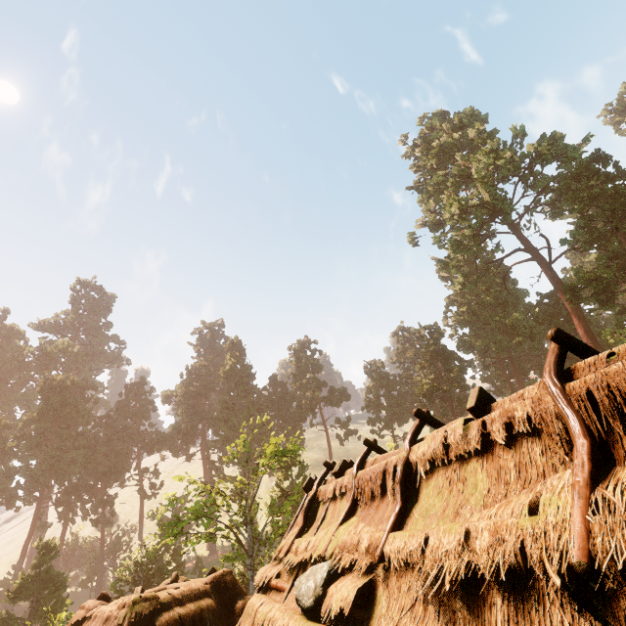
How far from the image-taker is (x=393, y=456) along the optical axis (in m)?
4.81

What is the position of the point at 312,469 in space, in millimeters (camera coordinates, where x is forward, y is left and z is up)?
(76750, 120, -38255)

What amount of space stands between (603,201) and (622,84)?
156 feet

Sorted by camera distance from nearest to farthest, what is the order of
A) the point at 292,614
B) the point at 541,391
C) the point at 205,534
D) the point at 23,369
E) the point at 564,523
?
the point at 564,523
the point at 541,391
the point at 292,614
the point at 205,534
the point at 23,369

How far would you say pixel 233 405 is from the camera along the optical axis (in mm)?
51688

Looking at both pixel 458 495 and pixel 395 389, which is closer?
pixel 458 495

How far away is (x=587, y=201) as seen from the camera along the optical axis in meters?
29.0

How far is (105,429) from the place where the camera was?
4953cm

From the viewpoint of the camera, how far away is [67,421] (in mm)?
44125

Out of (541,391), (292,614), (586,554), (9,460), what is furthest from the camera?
(9,460)

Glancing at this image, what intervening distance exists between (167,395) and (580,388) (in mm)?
66708

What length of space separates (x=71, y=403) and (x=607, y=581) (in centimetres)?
5871

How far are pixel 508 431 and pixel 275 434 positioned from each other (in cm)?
5208

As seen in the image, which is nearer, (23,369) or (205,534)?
(205,534)

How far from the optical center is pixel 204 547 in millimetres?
50906

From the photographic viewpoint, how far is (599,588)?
170 centimetres

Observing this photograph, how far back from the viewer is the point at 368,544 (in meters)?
3.82

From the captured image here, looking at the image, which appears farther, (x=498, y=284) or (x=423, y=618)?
(x=498, y=284)

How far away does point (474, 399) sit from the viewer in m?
3.64

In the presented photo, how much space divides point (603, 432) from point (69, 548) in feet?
234

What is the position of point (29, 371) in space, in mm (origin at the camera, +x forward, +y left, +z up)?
(61281, 55440, -11394)

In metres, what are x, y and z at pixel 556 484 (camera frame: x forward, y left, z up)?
(2.29, -1.77, -1.25)

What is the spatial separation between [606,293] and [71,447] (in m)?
63.6
